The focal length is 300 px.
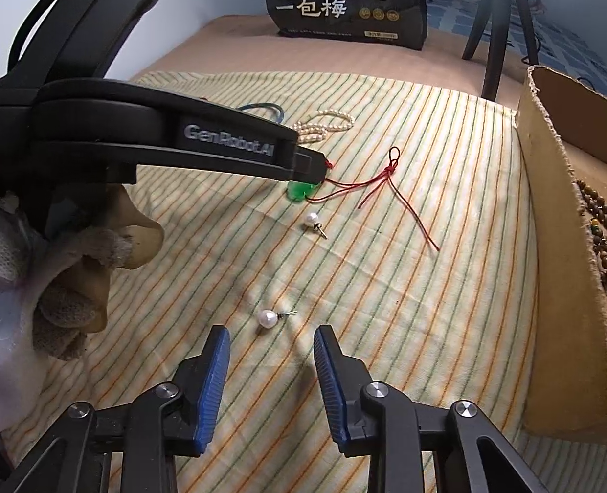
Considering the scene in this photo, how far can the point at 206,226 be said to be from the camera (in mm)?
187

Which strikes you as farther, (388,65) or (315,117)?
(388,65)

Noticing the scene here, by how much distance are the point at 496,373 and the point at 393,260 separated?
0.267 feet

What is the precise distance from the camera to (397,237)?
0.163 metres

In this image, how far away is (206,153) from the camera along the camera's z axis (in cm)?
7.3

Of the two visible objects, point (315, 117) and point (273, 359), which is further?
point (315, 117)

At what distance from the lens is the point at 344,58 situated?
318mm

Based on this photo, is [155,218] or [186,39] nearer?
[155,218]

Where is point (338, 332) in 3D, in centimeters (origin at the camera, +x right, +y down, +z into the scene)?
(1.7, 4.0, 13.9)

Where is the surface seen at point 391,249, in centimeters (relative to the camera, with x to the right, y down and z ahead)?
(4.8, 0.1, 16.0)

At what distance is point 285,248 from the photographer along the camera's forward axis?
0.554 feet

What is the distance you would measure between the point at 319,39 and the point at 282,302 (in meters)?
0.411

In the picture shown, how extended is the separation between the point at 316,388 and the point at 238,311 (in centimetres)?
5.7

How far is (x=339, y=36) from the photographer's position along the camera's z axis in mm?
365

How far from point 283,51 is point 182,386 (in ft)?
1.377

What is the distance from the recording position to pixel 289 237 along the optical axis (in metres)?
0.172

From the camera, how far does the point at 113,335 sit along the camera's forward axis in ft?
0.500

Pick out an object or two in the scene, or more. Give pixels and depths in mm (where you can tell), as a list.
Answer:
- pendant (299, 191): 192 mm
- open cardboard box (572, 244)
- pearl earring (268, 318): 141 mm
